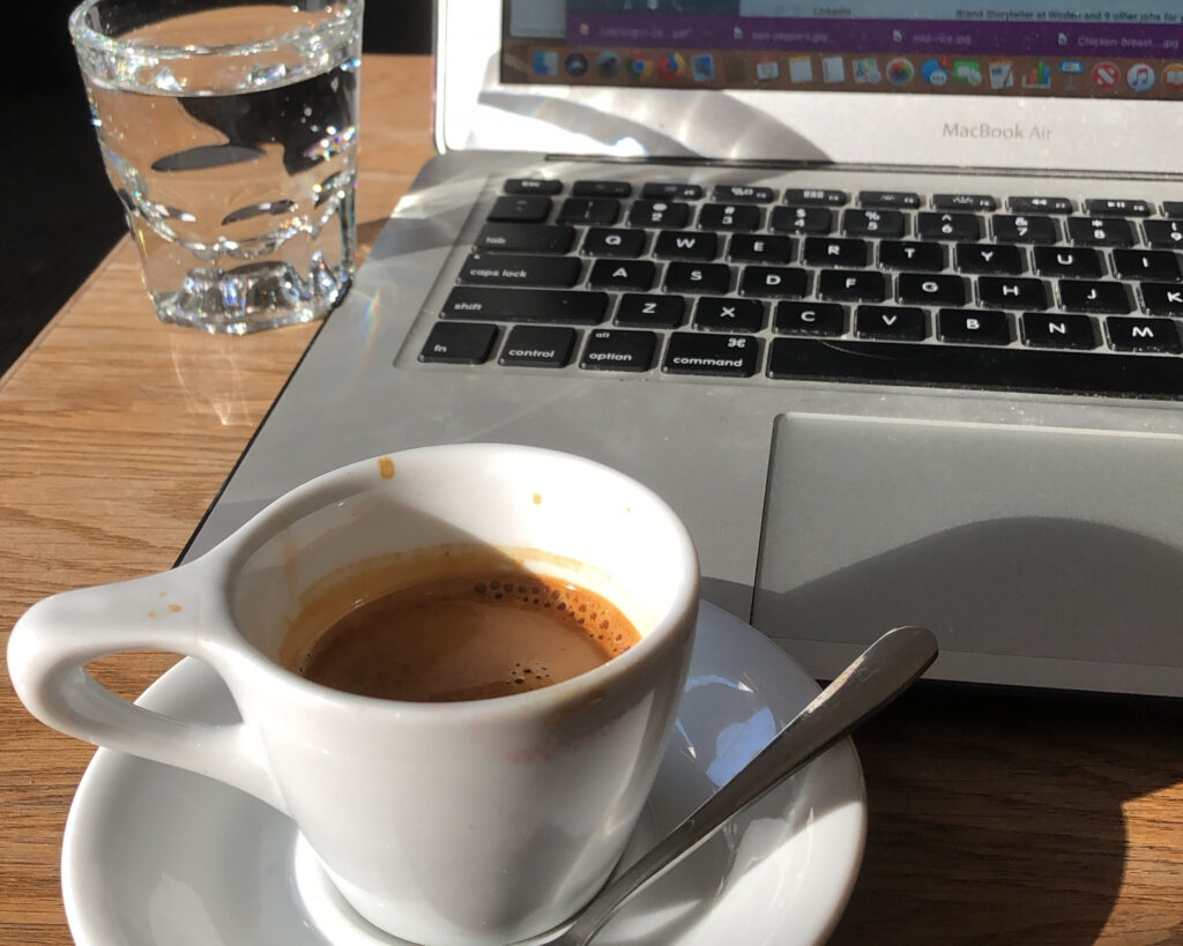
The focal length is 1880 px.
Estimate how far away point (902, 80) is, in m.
0.472
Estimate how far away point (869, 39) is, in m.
0.470
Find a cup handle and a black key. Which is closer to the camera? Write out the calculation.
Cup handle: pixel (112, 715), depth ≈ 28.8 cm
Black key: pixel (526, 305), depth ≈ 42.5 cm
Comparison: 28.8 < 42.5
Answer: cup handle
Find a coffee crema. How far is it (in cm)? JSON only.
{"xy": [466, 638], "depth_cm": 32.2}
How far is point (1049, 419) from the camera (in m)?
0.387
